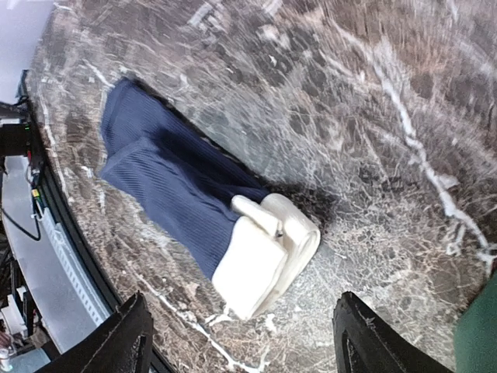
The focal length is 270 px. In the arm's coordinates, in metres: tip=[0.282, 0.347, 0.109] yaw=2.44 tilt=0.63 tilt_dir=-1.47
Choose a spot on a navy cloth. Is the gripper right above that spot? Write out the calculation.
Navy cloth: at (182, 180)
Spot straight below the gripper: (295, 268)
Gap right in the image ≈ -0.076 m
Gap up in the image ≈ 0.054 m
Image right, in the arm's axes = (cos(yaw), sin(yaw)) = (cos(2.44), sin(2.44)) = (-0.764, 0.645)
Image up, in the arm's axes = (-sin(yaw), cos(yaw)) = (-0.645, -0.764)
Move = gap right * image right + gap up * image up = -0.076 * (-0.764, 0.645) + 0.054 * (-0.645, -0.764) = (0.023, -0.090) m
Goal = tip + move = (0.282, 0.347) + (0.023, -0.090) = (0.305, 0.257) m
Length of the move = sqrt(0.023^2 + (-0.090)^2) = 0.093 m
Lined up (within 0.02 m)? 0.093 >= 0.02, so no
